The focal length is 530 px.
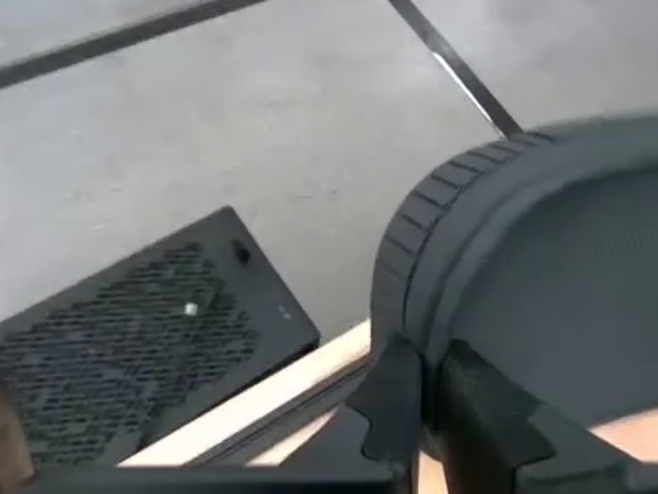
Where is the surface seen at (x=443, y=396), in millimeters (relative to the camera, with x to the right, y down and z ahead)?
(20, 25, 88)

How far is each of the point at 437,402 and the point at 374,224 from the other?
140.7cm

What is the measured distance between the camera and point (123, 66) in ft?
5.644

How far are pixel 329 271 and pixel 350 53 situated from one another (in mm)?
821

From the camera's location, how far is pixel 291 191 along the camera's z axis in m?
1.533

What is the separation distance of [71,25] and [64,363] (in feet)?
4.787

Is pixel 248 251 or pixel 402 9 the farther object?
pixel 402 9

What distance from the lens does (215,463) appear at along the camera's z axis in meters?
0.378

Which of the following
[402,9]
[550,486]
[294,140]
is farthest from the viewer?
[402,9]

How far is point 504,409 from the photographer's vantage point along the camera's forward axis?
7.0 cm

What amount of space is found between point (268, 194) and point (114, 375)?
897 millimetres

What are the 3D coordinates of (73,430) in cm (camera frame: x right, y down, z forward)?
(-30.4, 22.0, 65.5)

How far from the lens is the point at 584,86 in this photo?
179.1cm

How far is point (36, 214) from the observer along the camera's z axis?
1.459 metres

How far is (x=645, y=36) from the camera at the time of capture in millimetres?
1940

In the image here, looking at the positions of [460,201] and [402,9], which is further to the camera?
[402,9]

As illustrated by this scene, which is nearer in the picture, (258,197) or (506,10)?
(258,197)

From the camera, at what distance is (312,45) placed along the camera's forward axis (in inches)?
71.71

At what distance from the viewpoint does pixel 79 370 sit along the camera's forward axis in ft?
2.259

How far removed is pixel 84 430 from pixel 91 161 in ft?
3.495

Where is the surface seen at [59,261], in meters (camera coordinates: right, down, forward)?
(-0.668, 0.039, 1.397)

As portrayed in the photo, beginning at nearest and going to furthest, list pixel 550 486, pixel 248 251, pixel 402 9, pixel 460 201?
pixel 550 486
pixel 460 201
pixel 248 251
pixel 402 9

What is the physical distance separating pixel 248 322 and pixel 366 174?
3.053ft
